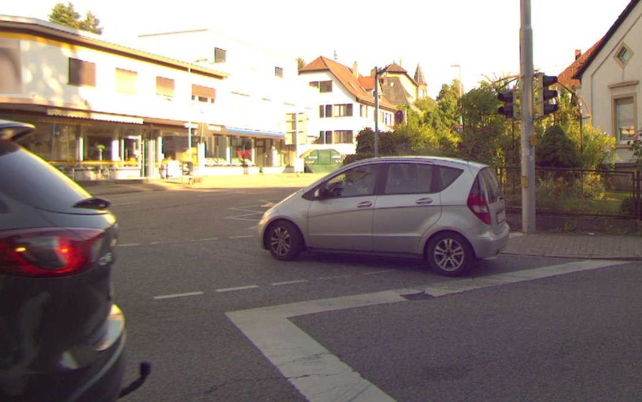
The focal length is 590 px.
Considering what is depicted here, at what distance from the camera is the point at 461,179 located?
8.09 metres

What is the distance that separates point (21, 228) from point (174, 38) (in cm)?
4395

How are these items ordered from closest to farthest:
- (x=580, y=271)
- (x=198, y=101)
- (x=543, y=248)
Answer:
(x=580, y=271) < (x=543, y=248) < (x=198, y=101)

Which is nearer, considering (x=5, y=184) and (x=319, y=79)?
(x=5, y=184)

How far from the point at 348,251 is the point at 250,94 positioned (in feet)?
126

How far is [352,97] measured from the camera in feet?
224

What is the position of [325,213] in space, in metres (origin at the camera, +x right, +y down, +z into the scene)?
(0.08, 0.16, 8.60)

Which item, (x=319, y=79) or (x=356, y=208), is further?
(x=319, y=79)

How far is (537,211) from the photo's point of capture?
11.8 m

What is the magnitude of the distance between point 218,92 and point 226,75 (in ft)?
4.25

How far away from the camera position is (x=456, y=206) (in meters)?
7.80

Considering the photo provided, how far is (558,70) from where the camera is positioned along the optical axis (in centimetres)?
6437

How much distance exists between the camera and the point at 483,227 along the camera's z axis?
7683 millimetres

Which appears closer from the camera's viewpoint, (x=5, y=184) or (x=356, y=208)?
(x=5, y=184)

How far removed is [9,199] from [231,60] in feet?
148

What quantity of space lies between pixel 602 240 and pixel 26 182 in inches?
403

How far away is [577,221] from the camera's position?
1147cm

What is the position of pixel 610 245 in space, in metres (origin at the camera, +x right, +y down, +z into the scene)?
(5.20, 0.78, 10.19)

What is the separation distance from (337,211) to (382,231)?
2.37 feet

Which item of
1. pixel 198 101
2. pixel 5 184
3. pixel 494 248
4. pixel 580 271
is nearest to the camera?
pixel 5 184

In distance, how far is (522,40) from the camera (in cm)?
1126

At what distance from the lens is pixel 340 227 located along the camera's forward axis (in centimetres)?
851

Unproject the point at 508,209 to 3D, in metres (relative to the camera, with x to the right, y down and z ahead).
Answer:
(2.61, 0.12, 8.01)
